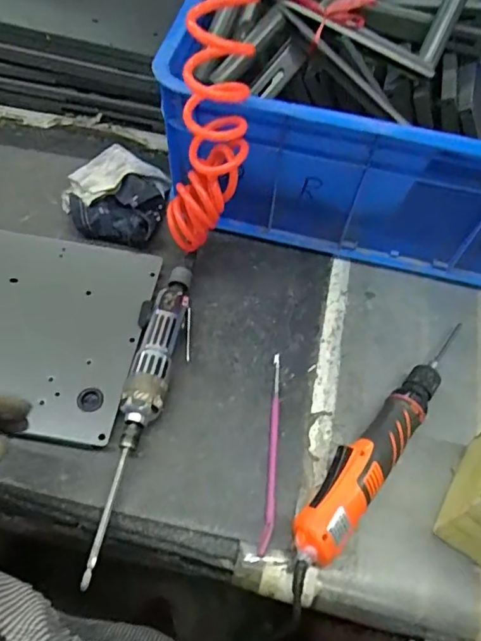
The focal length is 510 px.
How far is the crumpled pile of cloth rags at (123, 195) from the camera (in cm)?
62.2
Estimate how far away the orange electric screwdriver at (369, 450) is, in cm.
49.1
